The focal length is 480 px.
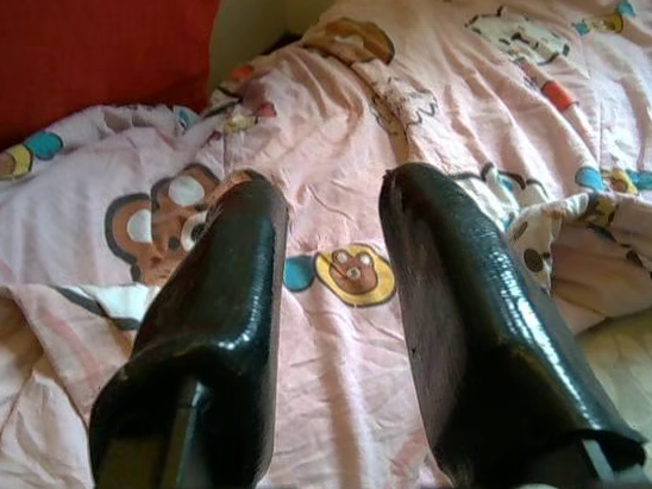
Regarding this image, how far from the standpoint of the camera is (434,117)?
2.178 feet

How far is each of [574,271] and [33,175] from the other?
1.779 feet

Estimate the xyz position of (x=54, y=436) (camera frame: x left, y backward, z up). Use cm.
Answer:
(18.3, -31.5, -12.9)

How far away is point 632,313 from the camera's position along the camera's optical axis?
1.600 ft

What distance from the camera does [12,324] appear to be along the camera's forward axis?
1.134 feet

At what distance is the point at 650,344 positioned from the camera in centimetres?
47.1

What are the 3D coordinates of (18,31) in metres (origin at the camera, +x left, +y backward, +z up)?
(0.276, -0.424, 0.191)

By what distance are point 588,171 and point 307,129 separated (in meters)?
0.37

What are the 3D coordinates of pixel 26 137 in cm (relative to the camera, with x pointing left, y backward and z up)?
(32.8, -51.6, 11.7)

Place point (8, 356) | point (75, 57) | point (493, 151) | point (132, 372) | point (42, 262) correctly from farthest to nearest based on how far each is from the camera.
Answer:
point (493, 151)
point (75, 57)
point (42, 262)
point (8, 356)
point (132, 372)

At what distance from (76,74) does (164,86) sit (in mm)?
169

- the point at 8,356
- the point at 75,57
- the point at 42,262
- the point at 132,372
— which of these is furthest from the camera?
the point at 75,57

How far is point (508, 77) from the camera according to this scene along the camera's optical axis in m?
0.77

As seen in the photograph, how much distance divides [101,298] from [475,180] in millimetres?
446

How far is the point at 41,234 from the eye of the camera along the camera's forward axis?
414mm

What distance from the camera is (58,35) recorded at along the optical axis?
462 millimetres

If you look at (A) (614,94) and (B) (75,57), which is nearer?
(B) (75,57)

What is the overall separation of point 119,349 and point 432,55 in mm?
696

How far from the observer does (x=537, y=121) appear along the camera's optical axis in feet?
2.27

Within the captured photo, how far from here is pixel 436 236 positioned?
74 millimetres

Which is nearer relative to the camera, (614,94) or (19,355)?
(19,355)

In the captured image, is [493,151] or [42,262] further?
[493,151]

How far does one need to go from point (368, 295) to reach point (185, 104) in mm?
495
